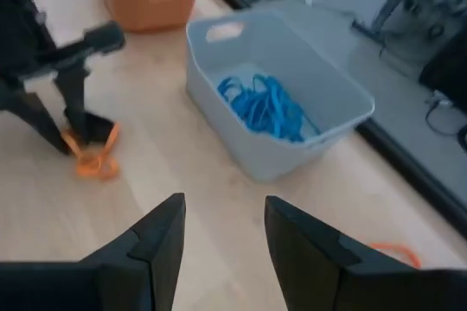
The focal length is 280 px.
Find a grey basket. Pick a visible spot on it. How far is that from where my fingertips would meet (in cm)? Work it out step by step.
Where the fingertips would meet: pixel (229, 205), depth ≈ 10.9 cm
Grey basket: pixel (267, 50), depth ≈ 39.0 cm
Ahead = object depth - fingertip depth = 39.0 - 10.9 = 28.1 cm
Right of the fingertips ≈ 8.1 cm
Down from the fingertips ≈ -16.7 cm
Straight-line distance = √(ahead² + right² + down²) = √(28.1² + 8.1² + (-16.7)²) = 33.7 cm
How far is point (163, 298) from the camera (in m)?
0.070
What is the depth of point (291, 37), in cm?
35.1
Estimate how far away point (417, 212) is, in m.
0.319
